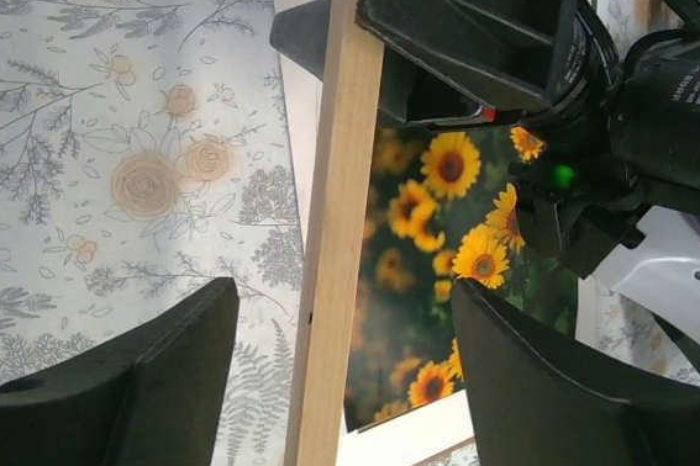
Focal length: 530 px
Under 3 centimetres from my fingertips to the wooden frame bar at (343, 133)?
no

